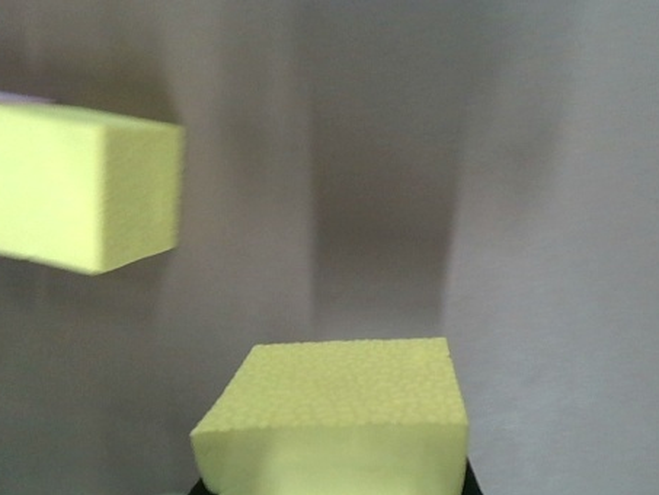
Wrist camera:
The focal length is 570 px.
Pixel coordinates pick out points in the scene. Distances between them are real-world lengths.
the spot at <70, 222>–the spot at <2, 143> distance	41 millimeters
farther from camera (the spot at <44, 152> vs the spot at <275, 353>)	The spot at <44, 152>
larger camera distance the spot at <568, 72> or the spot at <131, 323>	The spot at <131, 323>
viewer distance to the spot at <70, 222>	233 millimeters
line length the spot at <275, 353> to the spot at <568, 72>	165 millimeters
the spot at <604, 278>–the spot at <131, 323> distance	235 millimeters
distance from camera to the spot at <2, 143>	235 millimeters
